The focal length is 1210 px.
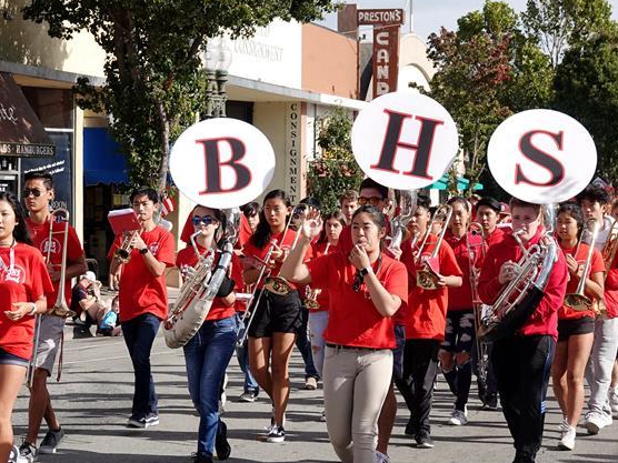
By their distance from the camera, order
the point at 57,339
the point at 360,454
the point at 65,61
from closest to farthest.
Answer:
the point at 360,454, the point at 57,339, the point at 65,61

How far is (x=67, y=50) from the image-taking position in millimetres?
23945

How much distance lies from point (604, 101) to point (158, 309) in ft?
120

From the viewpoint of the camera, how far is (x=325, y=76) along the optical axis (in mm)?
34536

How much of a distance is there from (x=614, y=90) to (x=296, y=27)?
15493 millimetres

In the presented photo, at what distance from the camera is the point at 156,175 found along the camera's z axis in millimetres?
22055

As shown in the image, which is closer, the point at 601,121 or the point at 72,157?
the point at 72,157

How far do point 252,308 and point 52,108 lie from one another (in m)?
15.7

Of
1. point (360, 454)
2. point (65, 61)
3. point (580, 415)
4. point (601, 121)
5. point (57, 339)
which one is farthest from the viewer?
point (601, 121)

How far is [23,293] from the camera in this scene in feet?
23.3

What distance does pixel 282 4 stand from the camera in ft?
69.1

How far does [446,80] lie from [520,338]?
96.1 ft

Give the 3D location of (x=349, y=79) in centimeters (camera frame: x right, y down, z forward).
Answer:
(122, -457, 3640)

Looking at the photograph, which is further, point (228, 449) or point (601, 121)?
point (601, 121)

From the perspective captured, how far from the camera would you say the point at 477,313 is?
8.24m

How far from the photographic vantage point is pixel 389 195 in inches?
336

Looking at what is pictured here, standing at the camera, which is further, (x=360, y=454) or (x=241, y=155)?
(x=241, y=155)

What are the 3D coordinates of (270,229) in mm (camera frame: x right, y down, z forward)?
(-305, -17, 9712)

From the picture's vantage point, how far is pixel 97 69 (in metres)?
24.7

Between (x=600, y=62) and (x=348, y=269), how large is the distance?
124ft

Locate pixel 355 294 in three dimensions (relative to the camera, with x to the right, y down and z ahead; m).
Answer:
(0.26, 0.35, 6.68)

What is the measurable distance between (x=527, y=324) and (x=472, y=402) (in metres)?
3.82

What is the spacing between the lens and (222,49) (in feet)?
68.9
